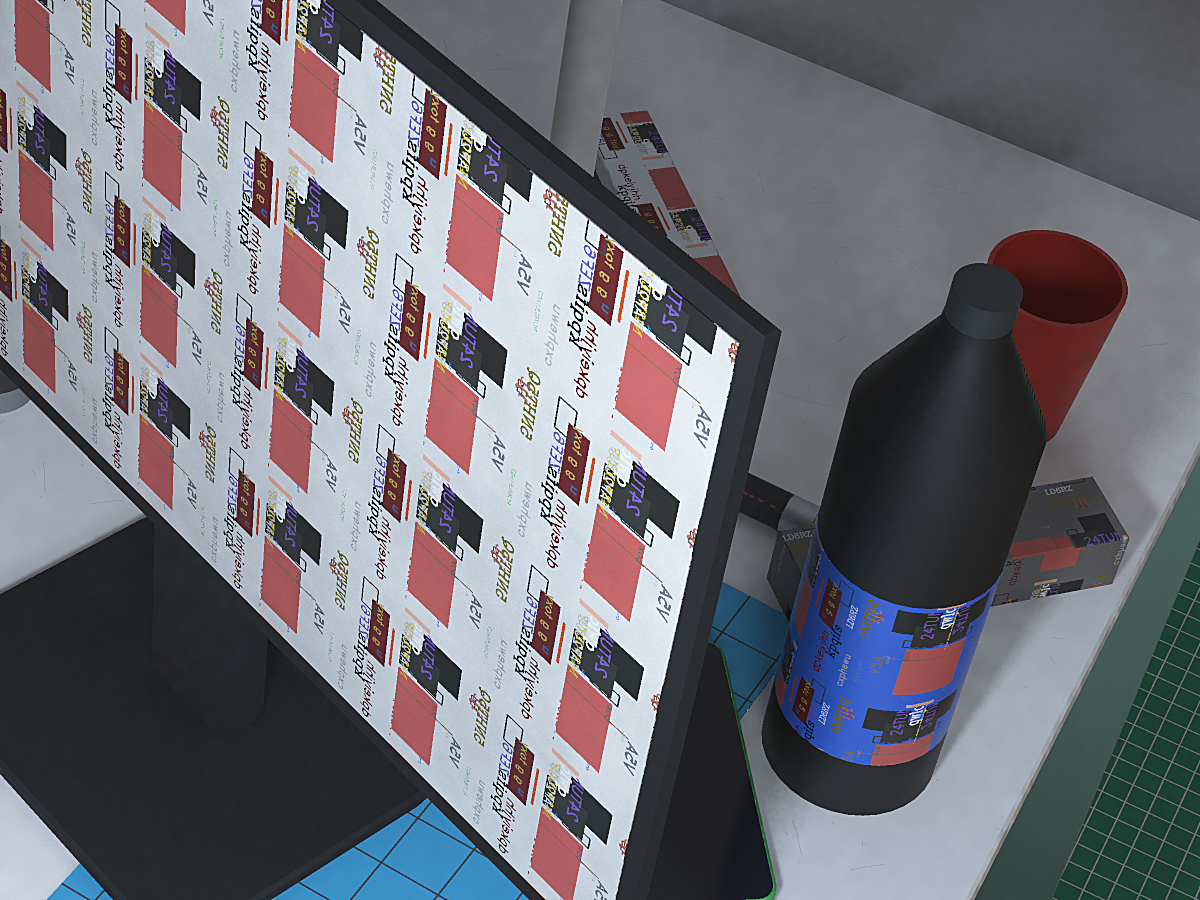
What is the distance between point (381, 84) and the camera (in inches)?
38.91

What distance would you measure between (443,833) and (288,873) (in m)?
0.080

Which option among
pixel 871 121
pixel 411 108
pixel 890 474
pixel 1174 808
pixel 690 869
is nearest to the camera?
pixel 411 108

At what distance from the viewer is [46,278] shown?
125.9 cm

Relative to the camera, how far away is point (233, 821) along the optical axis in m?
1.327

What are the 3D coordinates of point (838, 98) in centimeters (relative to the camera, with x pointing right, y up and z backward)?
(14.8, 21.8, -177.5)

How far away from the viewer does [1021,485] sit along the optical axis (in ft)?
4.067

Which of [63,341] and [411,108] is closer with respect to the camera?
[411,108]

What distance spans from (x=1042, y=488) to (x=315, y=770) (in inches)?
16.54

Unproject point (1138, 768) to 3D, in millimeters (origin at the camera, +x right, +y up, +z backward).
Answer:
(454, -269, -2410)

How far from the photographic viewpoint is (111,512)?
1.464m

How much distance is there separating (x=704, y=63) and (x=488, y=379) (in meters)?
0.800

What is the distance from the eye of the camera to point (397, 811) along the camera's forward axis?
1345 mm

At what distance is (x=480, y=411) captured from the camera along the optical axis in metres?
1.033

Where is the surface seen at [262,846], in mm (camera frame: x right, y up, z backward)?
(-156, -183, -1319)

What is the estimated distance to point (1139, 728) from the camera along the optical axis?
8.007 feet

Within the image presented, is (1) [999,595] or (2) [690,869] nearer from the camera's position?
(2) [690,869]

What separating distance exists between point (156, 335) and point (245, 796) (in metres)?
0.251

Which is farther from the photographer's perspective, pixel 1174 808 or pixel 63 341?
pixel 1174 808

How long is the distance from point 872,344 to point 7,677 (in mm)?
535

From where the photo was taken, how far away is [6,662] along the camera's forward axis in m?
1.374

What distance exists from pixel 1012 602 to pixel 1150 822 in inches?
36.77

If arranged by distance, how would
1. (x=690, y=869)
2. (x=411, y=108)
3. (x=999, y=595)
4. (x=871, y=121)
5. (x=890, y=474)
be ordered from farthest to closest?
(x=871, y=121)
(x=999, y=595)
(x=690, y=869)
(x=890, y=474)
(x=411, y=108)
